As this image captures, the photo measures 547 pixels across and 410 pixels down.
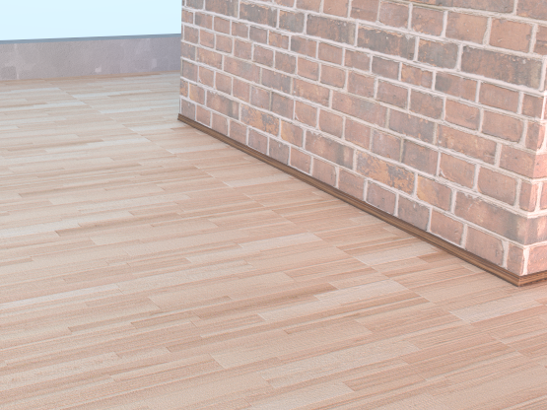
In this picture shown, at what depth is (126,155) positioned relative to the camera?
7.68 feet

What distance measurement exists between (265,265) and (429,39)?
1.83 feet

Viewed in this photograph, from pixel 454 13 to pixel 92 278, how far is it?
0.85 metres

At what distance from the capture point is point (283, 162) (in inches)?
89.5

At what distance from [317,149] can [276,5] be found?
1.28 feet

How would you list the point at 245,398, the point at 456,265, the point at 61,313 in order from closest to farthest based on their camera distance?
the point at 245,398, the point at 61,313, the point at 456,265

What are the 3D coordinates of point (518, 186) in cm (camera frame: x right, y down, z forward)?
(44, -3, 161)

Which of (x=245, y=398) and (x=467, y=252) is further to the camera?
(x=467, y=252)

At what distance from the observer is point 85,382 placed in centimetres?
123

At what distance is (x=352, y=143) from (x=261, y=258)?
0.45m

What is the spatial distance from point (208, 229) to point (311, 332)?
49 centimetres

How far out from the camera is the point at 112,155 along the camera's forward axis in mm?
2335

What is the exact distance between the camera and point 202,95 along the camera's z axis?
2.61 metres

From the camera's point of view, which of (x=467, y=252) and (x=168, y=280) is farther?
(x=467, y=252)

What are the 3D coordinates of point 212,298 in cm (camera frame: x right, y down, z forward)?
(-11, 16, 152)

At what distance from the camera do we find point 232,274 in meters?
1.62

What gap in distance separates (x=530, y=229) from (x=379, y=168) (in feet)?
1.36

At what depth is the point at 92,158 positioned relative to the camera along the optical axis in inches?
90.5

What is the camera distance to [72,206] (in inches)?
75.8

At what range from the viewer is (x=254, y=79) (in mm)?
2340

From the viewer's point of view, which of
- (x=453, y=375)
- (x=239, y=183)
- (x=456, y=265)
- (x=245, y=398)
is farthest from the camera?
(x=239, y=183)

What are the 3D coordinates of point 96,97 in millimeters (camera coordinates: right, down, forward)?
(-625, -379, 3030)

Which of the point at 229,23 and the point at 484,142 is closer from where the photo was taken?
the point at 484,142
